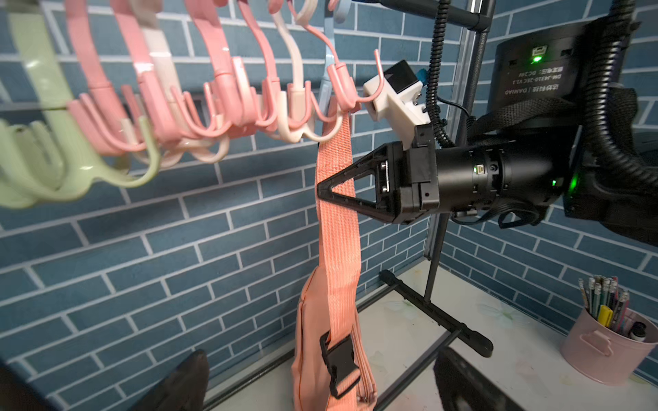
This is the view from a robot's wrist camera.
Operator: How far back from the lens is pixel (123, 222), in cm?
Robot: 33 centimetres.
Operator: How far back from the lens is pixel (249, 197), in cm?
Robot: 41 centimetres.
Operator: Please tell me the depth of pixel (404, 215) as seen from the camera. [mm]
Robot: 200 millimetres.
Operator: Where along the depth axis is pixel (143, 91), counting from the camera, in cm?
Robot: 15 centimetres.
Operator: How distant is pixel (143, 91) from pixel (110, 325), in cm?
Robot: 39 centimetres.
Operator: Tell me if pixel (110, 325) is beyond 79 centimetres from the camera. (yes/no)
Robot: No.
